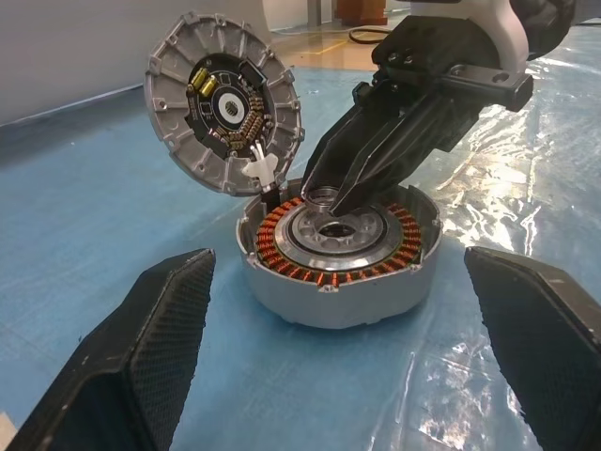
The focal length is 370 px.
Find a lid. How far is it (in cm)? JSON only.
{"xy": [223, 105], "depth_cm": 18.9}
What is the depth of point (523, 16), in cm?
16.6
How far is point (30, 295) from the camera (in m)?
0.195
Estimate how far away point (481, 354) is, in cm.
14.8
